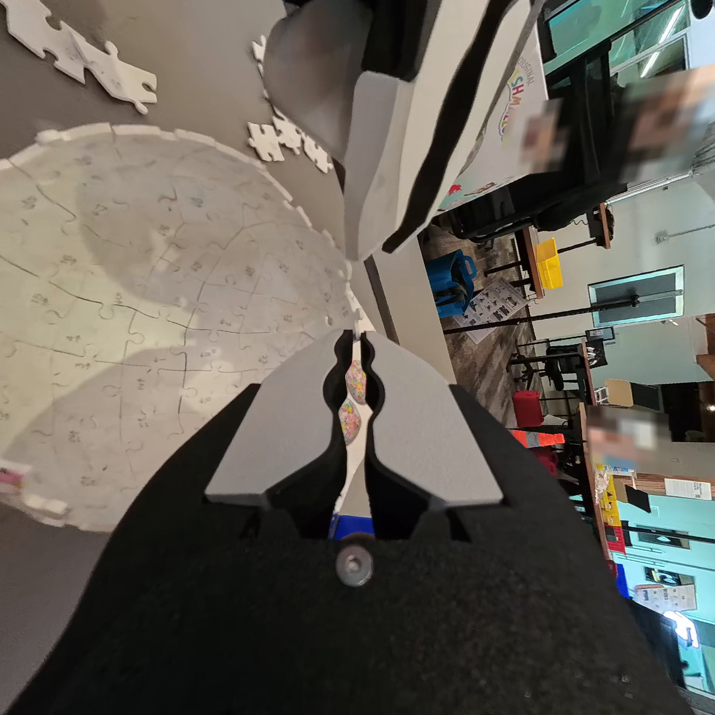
Does pixel (86, 517) fall at a range of less than 4 cm from the camera? Write 1 for yes and 0 for no.
=> 0
Pixel (547, 255) is less than 100 cm from camera, true? Write 1 for yes and 0 for no.
=> 0
Could you check which is nearer to the camera, pixel (145, 38) or pixel (686, 301)?
=> Pixel (145, 38)
What is the depth value of pixel (104, 129) (cm)? A rough figure will do.
=> About 8 cm
Estimate depth: pixel (584, 476). (Unit: cm) A rough figure will do.
=> About 217 cm
